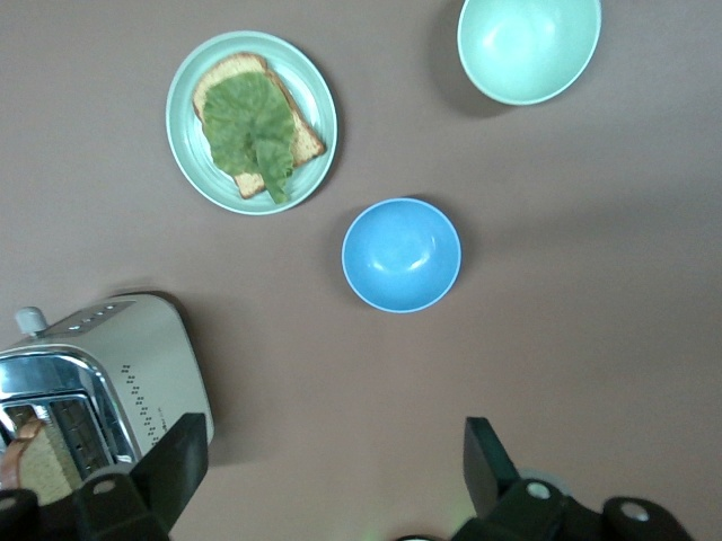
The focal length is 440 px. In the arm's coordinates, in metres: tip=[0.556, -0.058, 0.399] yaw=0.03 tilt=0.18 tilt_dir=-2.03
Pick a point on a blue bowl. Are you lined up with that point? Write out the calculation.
Blue bowl: at (402, 247)
Going straight down, the gripper lands at: (382, 247)
Error right in the picture ~ 0.024 m
Error up in the picture ~ -0.001 m
Picture right, in the arm's axes = (cos(yaw), sin(yaw)) = (cos(0.03), sin(0.03)) = (1.000, 0.030)
Picture up, in the arm's axes = (-sin(yaw), cos(yaw)) = (-0.030, 1.000)
Move = error right * picture right + error up * picture up = 0.024 * (1.000, 0.030) + (-0.001) * (-0.030, 1.000) = (0.024, 0.000) m
New position = tip + move = (0.556, -0.058) + (0.024, 0.000) = (0.580, -0.058) m
Length of the move = sqrt(0.024**2 + 0.000**2) = 0.024 m
Lined up (within 0.02 m)? 0.024 >= 0.02, so no
